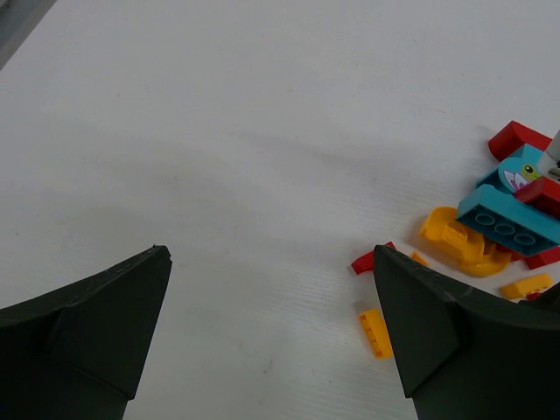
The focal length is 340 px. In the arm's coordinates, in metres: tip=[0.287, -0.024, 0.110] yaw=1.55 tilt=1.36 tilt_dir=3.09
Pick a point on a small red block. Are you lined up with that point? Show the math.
Small red block: pixel (547, 257)
Going straight down, the gripper lands at: (256, 303)
Offset right in the image ≈ 0.228 m
Offset up in the image ≈ 0.036 m
Image right, in the arm's axes = (cos(yaw), sin(yaw)) = (cos(1.55), sin(1.55)) = (0.021, 1.000)
Image up, in the arm's axes = (-sin(yaw), cos(yaw)) = (-1.000, 0.021)
Move = offset right × image right + offset up × image up = 0.228 × (0.021, 1.000) + 0.036 × (-1.000, 0.021) = (-0.031, 0.229) m
Target = tip + move = (0.287, -0.024) + (-0.031, 0.229) = (0.256, 0.205) m
Length of the move = √((-0.031)² + 0.229²) = 0.231 m
Lined up (within 0.02 m)? 0.231 ≥ 0.02, so no
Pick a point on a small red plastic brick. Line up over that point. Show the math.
Small red plastic brick: pixel (514, 135)
Going straight down, the gripper lands at: (256, 303)
Offset right in the image ≈ 0.220 m
Offset up in the image ≈ 0.142 m
Image right, in the arm's axes = (cos(yaw), sin(yaw)) = (cos(1.55), sin(1.55)) = (0.021, 1.000)
Image up, in the arm's axes = (-sin(yaw), cos(yaw)) = (-1.000, 0.021)
Move = offset right × image right + offset up × image up = 0.220 × (0.021, 1.000) + 0.142 × (-1.000, 0.021) = (-0.137, 0.223) m
Target = tip + move = (0.287, -0.024) + (-0.137, 0.223) = (0.150, 0.199) m
Length of the move = √((-0.137)² + 0.223²) = 0.262 m
Lined up before the move (within 0.02 m)? 0.262 ≥ 0.02, so no
